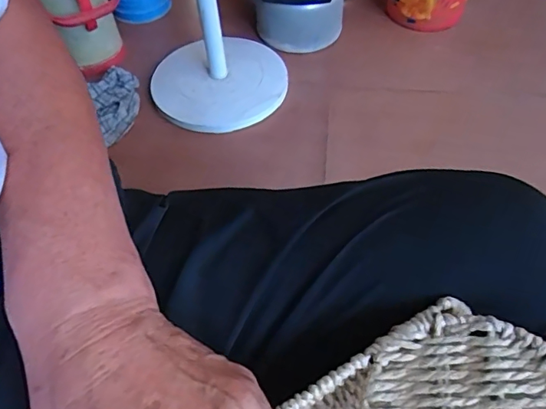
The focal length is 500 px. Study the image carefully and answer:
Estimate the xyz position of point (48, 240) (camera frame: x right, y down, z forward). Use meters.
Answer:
(-0.106, 0.016, 0.239)

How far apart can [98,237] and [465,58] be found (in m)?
1.145

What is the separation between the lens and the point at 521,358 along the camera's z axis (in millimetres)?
259

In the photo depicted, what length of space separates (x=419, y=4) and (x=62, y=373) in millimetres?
1182

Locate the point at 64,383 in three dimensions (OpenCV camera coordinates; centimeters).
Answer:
(-8.6, 7.3, 21.4)

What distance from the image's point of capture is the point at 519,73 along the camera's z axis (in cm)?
111.0

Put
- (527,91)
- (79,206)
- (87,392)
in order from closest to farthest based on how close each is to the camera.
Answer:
1. (87,392)
2. (79,206)
3. (527,91)

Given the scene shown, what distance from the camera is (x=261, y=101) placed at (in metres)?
1.056

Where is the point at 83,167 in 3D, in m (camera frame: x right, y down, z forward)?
(-0.102, -0.021, 0.270)

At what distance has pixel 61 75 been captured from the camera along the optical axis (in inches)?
11.61

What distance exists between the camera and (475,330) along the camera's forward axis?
272mm

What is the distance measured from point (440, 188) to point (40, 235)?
237mm

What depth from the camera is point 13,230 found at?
244 mm

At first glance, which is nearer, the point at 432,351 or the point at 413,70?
the point at 432,351

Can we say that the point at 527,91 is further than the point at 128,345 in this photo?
Yes

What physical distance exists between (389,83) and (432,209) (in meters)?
0.850

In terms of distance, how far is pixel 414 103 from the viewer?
3.569ft

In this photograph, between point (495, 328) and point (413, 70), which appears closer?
point (495, 328)

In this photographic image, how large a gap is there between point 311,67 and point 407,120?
26.0 centimetres

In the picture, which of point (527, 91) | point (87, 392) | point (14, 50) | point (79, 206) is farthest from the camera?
point (527, 91)

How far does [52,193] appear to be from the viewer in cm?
25.3

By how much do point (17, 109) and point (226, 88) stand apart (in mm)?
826

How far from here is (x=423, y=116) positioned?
109.1 cm
